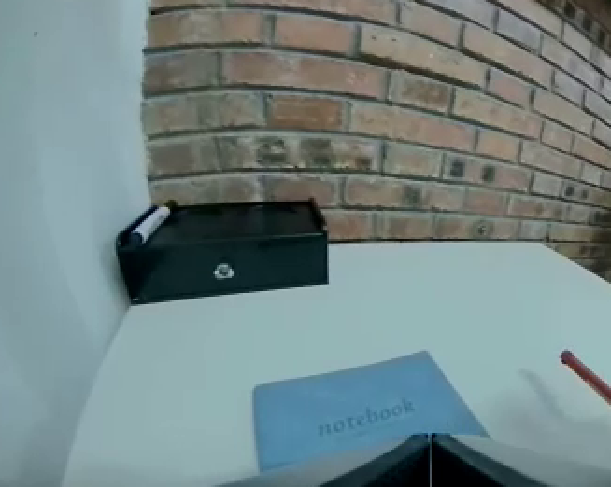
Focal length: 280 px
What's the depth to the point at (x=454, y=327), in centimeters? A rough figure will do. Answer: 27
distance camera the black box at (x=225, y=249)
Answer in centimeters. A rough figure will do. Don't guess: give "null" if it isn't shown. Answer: 34
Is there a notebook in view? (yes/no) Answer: Yes
